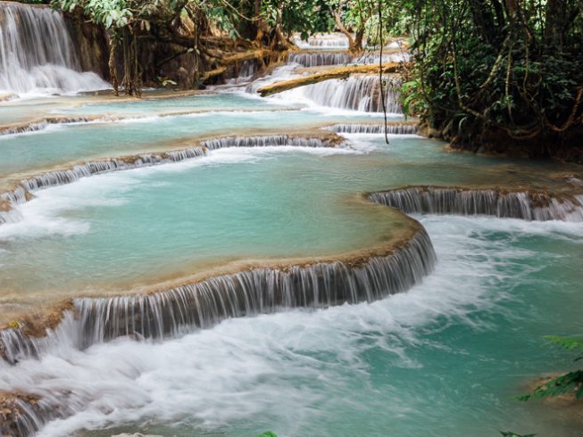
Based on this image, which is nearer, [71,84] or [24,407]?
[24,407]

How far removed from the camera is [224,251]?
615 centimetres

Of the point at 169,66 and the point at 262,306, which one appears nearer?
the point at 262,306

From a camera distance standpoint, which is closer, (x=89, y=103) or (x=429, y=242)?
(x=429, y=242)

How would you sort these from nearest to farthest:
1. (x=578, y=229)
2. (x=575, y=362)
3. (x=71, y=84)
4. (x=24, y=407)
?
1. (x=24, y=407)
2. (x=575, y=362)
3. (x=578, y=229)
4. (x=71, y=84)

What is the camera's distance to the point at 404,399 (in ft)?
15.0

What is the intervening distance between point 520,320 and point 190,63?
59.7 feet

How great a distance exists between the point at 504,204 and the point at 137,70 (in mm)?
13146

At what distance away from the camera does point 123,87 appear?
20790 millimetres

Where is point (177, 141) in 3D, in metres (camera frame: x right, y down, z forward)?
(-1.84, -1.24, 11.16)

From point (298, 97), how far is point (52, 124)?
697 cm

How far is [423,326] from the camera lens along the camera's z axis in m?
5.64

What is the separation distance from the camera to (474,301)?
6.16 m

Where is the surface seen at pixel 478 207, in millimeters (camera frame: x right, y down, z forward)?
(2292, -136, 8533)

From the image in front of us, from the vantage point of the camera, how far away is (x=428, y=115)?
12.3 m

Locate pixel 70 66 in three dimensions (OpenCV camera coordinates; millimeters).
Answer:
(-6755, -4662, 21240)

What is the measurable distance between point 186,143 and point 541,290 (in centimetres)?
630

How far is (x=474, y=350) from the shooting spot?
5.28 metres

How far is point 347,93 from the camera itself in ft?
52.9

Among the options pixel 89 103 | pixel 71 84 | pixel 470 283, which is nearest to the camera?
pixel 470 283

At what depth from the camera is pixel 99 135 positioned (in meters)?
12.1

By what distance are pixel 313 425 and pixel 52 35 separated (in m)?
19.3

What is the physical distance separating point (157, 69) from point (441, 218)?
51.8ft
